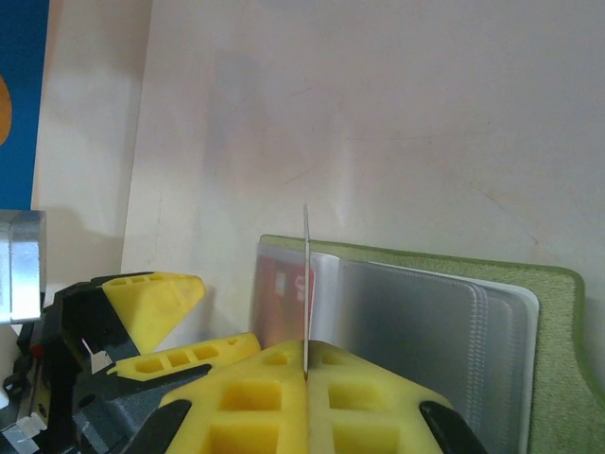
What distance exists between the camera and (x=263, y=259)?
19.1 centimetres

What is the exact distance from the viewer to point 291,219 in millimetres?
190

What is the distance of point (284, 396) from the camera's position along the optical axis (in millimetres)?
67

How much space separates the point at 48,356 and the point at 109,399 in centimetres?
7.2

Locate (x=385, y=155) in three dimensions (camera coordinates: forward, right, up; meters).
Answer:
(0.140, 0.032, 0.027)

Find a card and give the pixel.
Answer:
[307, 274]

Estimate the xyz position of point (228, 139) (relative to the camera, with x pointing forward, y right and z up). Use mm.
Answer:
(268, -52, 63)

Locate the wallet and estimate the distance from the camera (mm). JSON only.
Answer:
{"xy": [558, 313], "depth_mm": 86}

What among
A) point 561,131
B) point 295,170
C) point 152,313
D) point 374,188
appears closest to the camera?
point 561,131

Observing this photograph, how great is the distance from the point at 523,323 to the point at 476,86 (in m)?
0.07

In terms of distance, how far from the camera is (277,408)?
0.07 m

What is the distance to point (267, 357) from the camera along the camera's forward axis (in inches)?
3.21

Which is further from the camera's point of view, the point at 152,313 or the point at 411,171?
the point at 152,313

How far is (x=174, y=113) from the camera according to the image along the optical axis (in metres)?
0.40

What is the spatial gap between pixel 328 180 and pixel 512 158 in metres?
0.08

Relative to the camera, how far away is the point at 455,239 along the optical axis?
11.4cm

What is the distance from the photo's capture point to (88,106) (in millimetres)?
572

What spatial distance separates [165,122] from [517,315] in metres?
0.42

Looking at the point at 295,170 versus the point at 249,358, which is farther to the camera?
the point at 295,170
